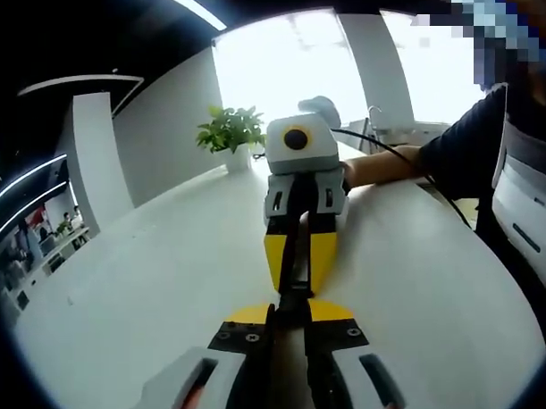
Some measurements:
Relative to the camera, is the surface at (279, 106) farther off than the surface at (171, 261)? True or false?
true

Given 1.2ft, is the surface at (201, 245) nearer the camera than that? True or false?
true

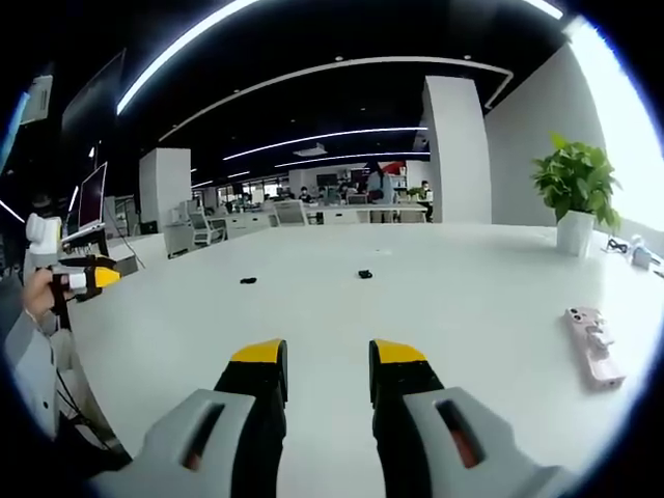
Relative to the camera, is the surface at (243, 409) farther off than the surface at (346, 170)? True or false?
false

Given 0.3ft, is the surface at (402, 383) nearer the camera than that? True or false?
true

